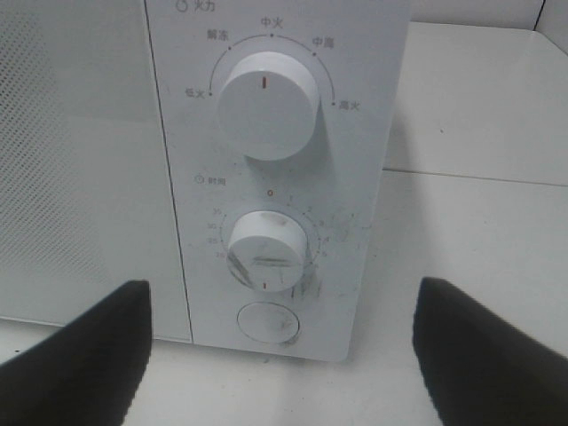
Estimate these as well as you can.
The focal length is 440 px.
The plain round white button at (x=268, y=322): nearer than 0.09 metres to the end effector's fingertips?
No
